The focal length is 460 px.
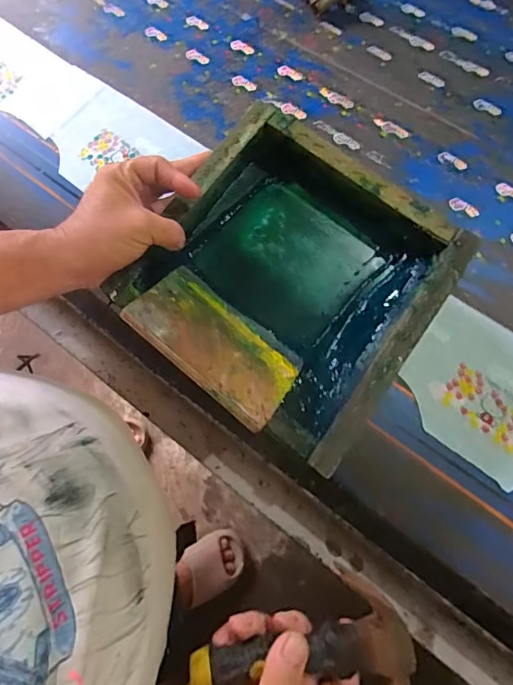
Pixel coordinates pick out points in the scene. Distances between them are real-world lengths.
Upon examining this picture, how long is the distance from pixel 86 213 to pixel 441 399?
37.6cm

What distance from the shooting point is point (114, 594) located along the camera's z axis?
1.043ft

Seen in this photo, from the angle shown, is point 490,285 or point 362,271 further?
point 490,285

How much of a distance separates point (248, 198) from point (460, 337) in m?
0.26

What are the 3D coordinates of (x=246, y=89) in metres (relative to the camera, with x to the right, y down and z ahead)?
(-0.012, -0.332, 0.555)

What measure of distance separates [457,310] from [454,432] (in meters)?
0.12

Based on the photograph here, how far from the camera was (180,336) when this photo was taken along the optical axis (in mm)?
376

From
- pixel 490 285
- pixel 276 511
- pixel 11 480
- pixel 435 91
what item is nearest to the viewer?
pixel 11 480

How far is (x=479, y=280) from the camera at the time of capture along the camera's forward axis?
523 mm

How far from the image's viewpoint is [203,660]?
36.9cm

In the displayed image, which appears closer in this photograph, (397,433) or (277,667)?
(277,667)

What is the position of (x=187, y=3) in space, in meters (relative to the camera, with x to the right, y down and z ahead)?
(-0.096, -0.485, 0.575)

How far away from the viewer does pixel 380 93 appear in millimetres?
574

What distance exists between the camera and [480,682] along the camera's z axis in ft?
1.50

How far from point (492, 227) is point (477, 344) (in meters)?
0.14

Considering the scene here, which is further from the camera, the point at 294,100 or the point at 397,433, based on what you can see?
the point at 294,100

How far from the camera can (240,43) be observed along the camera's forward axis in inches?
22.39

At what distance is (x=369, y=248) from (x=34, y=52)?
50.3cm

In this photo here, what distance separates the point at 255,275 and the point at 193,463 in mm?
1017

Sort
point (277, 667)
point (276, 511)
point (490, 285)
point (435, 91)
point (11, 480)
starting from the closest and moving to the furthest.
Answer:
1. point (11, 480)
2. point (277, 667)
3. point (276, 511)
4. point (490, 285)
5. point (435, 91)

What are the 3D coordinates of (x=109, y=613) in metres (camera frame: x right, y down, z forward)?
(-0.095, 0.165, 0.313)

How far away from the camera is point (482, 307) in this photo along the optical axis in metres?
0.52

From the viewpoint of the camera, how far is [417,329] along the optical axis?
0.42 metres
